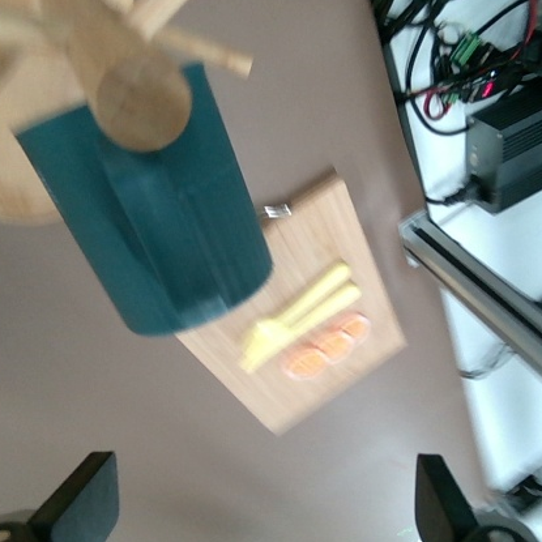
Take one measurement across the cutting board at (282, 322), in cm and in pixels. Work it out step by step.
Actual size ~ 23.8 cm
Endpoints: (214, 374), (371, 255)
Size in pixels = sqrt((371 - 214)**2 + (374 - 255)**2) = 197 px
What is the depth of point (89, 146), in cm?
15.0
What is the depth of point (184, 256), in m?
0.162
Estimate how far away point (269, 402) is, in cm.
70.0
